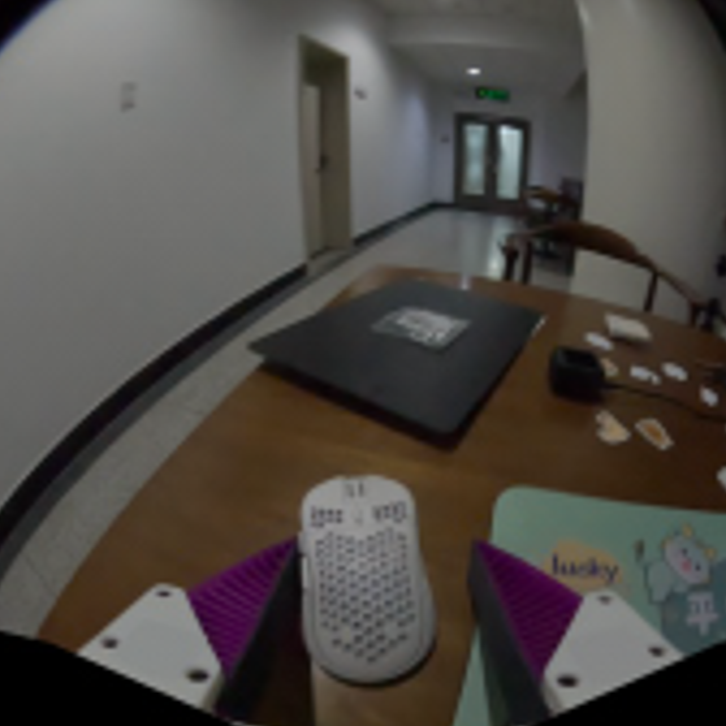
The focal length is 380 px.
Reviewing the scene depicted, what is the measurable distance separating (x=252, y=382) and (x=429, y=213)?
6.582 m

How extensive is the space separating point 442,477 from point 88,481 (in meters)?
1.578

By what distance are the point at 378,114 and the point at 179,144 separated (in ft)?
9.763

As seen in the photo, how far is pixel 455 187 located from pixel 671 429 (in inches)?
275.50

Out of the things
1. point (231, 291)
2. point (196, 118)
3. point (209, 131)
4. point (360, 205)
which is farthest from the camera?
point (360, 205)

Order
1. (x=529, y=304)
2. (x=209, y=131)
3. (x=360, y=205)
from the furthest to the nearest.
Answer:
(x=360, y=205)
(x=209, y=131)
(x=529, y=304)

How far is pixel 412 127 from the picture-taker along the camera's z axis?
480.8 centimetres

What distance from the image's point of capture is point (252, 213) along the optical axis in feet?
7.581

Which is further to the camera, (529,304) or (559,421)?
(529,304)

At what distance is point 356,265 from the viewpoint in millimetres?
3378

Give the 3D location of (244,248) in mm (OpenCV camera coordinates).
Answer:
(-778, -764, 2323)

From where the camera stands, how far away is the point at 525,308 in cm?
49.3

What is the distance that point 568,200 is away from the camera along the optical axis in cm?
363.1

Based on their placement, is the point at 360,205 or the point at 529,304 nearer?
the point at 529,304

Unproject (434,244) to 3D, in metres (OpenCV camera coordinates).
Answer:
(0.801, -1.394, 4.189)

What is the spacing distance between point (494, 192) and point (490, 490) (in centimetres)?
701.0

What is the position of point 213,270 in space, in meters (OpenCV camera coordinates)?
(-0.893, -0.575, 2.107)

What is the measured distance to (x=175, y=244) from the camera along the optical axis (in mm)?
1761

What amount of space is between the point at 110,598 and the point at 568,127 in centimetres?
735.0

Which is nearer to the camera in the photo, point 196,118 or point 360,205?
point 196,118

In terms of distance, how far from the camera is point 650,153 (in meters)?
0.984

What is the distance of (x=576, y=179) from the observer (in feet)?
17.180

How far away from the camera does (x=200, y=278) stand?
2.011 meters
